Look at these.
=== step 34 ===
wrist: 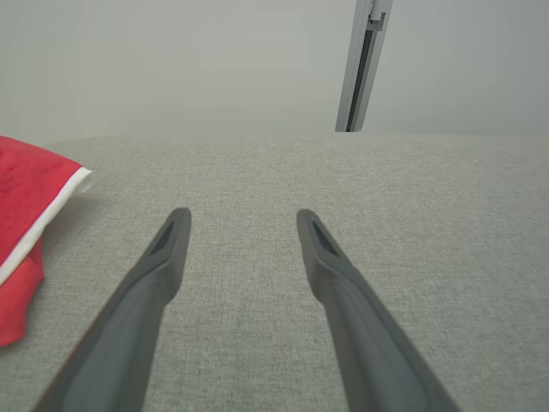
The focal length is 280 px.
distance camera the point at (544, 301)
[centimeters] Approx. 19.1 centimeters
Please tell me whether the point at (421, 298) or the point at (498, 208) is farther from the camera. The point at (498, 208)
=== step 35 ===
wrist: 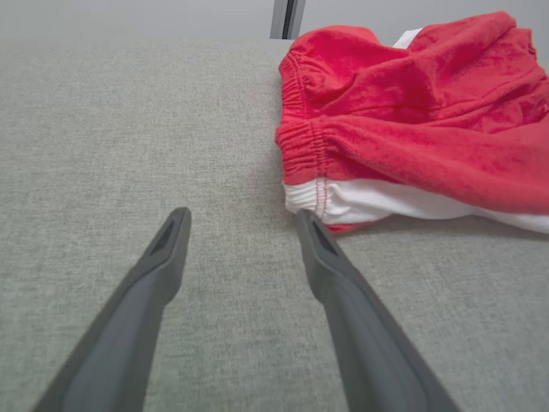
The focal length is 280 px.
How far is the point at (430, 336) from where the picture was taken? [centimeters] Approx. 12.5 centimeters
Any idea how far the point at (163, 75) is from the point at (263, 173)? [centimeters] Approx. 14.6 centimeters
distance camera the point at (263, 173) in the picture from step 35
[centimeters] Approx. 16.7 centimeters
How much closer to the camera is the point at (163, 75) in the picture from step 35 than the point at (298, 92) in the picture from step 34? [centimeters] 43.7 centimeters
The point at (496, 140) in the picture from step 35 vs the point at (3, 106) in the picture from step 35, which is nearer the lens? The point at (496, 140) in the picture from step 35
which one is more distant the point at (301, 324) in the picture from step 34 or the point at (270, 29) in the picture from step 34 The point at (270, 29) in the picture from step 34
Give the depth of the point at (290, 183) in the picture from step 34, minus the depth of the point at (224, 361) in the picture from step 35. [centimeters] 18.5 centimeters
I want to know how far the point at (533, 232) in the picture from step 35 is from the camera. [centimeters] Approx. 16.9 centimeters
